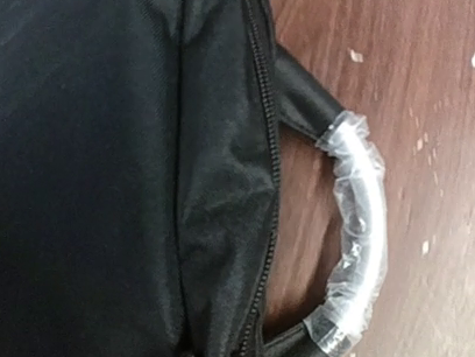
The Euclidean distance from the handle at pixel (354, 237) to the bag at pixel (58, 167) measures 126 millimeters.
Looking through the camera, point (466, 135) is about 175 millimeters away.
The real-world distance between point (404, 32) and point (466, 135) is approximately 64 millimeters.
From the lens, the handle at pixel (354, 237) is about 162 millimeters away.
